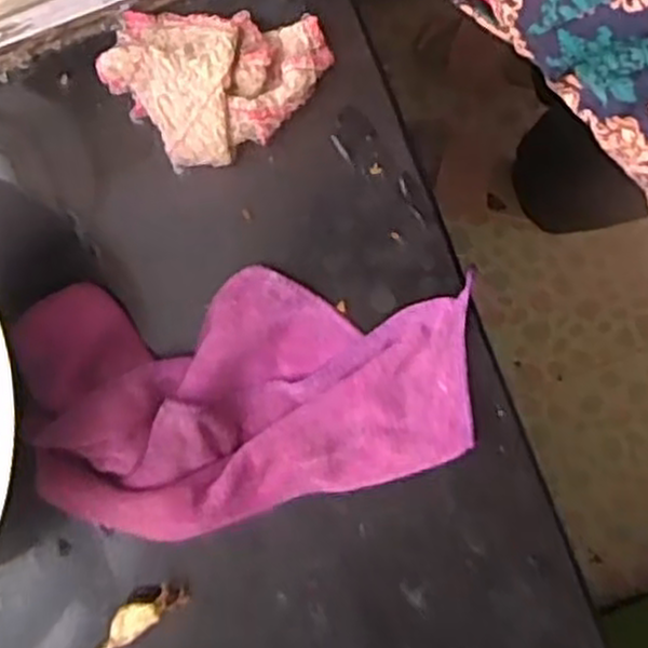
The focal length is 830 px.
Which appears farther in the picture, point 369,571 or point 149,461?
point 369,571

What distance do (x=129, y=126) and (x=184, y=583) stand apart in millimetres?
243

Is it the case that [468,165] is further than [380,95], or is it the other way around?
[468,165]

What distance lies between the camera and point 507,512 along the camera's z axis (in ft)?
1.494

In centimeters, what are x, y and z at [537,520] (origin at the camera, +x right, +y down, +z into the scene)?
(10.8, 9.7, 45.7)

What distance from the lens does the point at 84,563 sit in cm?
45.6

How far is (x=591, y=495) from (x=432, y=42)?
0.711 m

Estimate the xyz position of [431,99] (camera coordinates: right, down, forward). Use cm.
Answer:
(16.4, -34.4, 125.6)

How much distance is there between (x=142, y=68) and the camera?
40.5 centimetres

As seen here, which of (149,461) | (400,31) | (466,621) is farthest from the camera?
(400,31)

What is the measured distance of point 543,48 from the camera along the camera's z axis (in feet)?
1.032

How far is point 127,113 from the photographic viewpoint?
1.429ft

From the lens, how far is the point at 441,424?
43.7cm

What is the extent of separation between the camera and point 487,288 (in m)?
1.267

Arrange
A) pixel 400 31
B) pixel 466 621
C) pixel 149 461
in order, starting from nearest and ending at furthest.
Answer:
pixel 149 461, pixel 466 621, pixel 400 31

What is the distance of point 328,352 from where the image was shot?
1.430ft

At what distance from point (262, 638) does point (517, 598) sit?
0.429 ft

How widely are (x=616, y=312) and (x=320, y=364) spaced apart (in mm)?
927

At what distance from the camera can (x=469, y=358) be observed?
0.439m

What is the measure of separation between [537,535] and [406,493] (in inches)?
2.79

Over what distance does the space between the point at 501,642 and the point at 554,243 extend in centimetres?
89.6

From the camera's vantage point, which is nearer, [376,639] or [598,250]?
[376,639]

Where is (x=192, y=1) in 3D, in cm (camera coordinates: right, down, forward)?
(-7.1, -17.5, 43.0)
